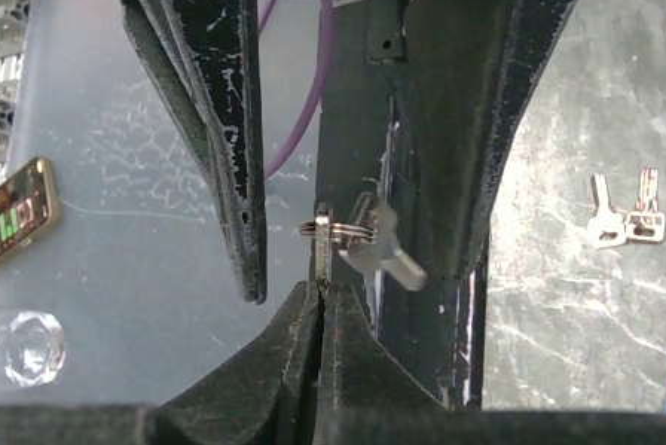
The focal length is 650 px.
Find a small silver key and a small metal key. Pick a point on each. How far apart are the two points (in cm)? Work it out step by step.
Small silver key: pixel (607, 226), depth ≈ 35.5 cm
Small metal key: pixel (645, 219), depth ≈ 34.5 cm
Offset in the image plane ≈ 1.8 cm
Depth offset = 35.5 - 34.5 = 1.0 cm
Straight-line distance = √(offset in the image plane² + depth offset²) = √(1.8² + 1.0²) = 2.1 cm
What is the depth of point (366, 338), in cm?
10.6
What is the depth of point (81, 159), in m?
0.597
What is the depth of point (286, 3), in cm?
49.7
